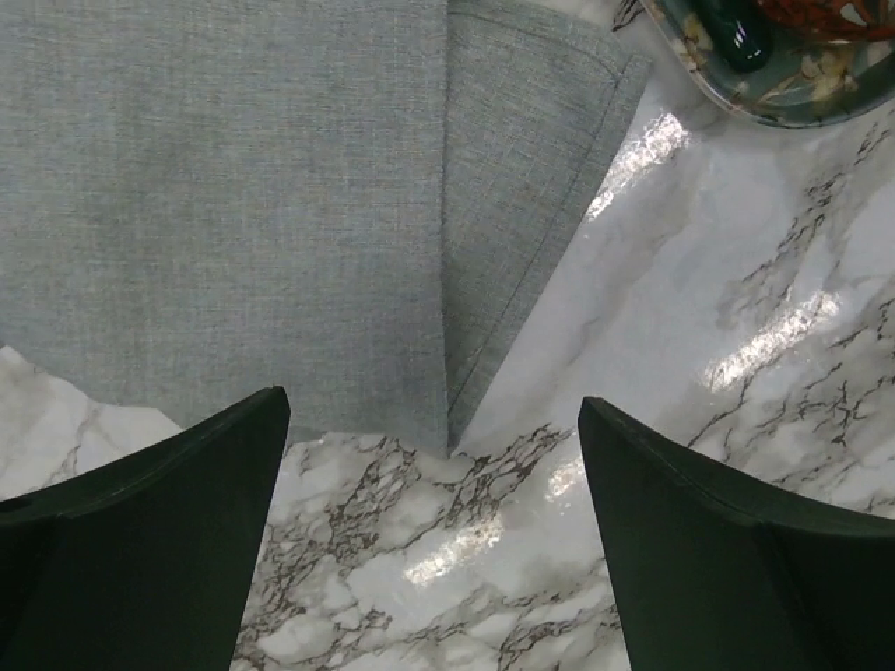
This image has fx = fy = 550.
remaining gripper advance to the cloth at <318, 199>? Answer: 4.2 inches
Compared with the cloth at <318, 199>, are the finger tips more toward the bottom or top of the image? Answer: bottom
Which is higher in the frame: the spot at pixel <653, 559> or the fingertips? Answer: the fingertips
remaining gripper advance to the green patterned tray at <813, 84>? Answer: 4.4 inches
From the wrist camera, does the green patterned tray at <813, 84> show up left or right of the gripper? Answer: right
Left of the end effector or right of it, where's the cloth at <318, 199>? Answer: left
